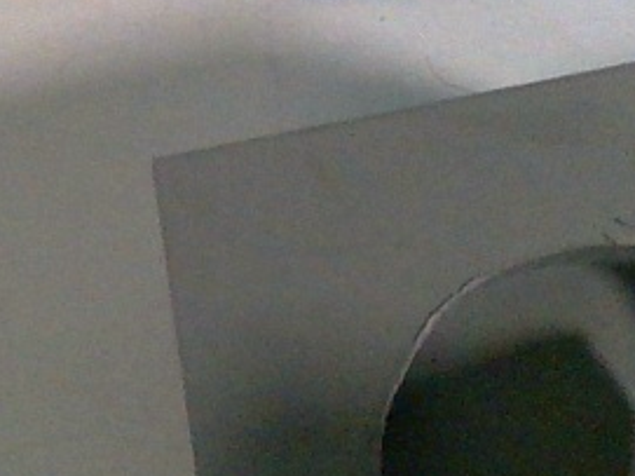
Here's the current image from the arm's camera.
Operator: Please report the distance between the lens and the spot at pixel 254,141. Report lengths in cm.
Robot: 10.9 cm.
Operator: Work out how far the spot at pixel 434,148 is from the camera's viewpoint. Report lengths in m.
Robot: 0.107 m.
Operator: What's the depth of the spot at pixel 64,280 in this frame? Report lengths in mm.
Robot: 192 mm.
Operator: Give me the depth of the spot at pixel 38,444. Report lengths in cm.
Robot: 18.6 cm.
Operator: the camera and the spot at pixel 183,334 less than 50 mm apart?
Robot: No.
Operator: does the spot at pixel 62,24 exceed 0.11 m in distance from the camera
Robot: Yes.
